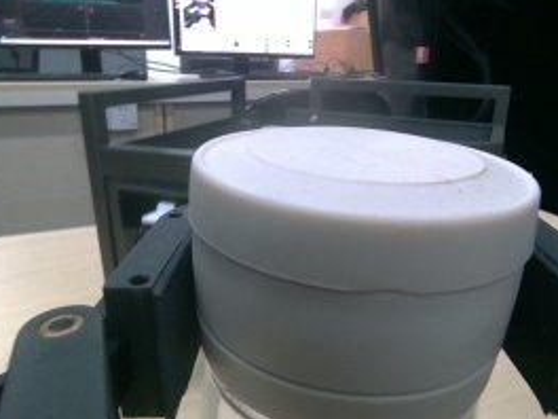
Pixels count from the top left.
the spot at (525, 229) camera depth (cm)	6.8
the spot at (70, 144) camera depth (cm)	155.5
the spot at (1, 187) camera depth (cm)	150.9
the spot at (210, 278) camera depth (cm)	7.5
the spot at (292, 271) camera depth (cm)	6.3
the spot at (451, 263) camera depth (cm)	6.2
